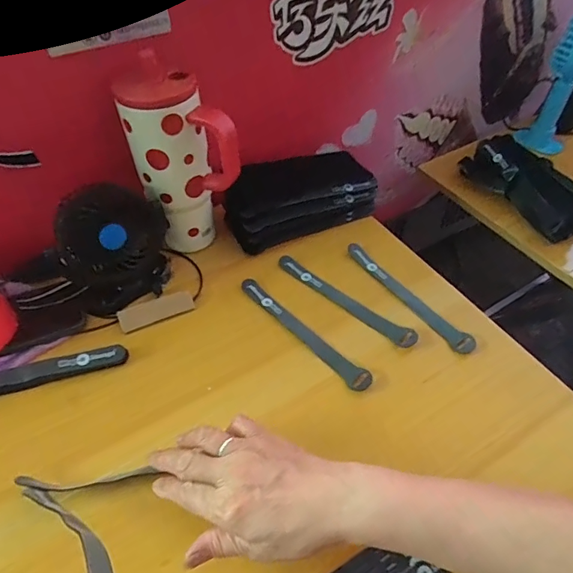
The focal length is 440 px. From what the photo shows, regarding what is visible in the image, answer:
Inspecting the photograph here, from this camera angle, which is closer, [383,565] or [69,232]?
[383,565]

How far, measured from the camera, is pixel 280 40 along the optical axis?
21.00 inches

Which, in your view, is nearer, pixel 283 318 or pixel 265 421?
pixel 265 421

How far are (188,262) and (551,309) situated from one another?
0.956m

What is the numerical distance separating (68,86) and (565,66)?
68.7 cm

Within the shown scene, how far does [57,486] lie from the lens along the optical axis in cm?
37.9

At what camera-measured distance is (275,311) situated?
520mm

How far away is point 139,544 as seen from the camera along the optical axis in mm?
368

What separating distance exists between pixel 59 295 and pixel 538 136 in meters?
0.833

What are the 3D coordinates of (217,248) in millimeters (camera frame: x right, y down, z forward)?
(-94, -51, 596)

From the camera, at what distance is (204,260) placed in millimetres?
578

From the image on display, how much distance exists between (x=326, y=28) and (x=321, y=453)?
1.653ft

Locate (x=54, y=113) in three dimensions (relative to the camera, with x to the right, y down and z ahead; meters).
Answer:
(-0.246, -0.183, 0.466)

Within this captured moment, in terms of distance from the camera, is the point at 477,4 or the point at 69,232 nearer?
the point at 69,232

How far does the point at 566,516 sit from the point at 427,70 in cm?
62.5

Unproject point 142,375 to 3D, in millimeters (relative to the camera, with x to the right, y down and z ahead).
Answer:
(-154, 94, 467)

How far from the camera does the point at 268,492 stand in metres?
0.311

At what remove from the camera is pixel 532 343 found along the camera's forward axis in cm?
121.3

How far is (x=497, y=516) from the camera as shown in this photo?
283 mm

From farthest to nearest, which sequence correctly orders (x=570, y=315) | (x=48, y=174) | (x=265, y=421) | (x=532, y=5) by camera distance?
(x=570, y=315) → (x=532, y=5) → (x=48, y=174) → (x=265, y=421)

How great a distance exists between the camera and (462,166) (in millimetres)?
727

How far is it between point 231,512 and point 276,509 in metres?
0.031

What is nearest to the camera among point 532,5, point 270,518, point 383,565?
point 270,518
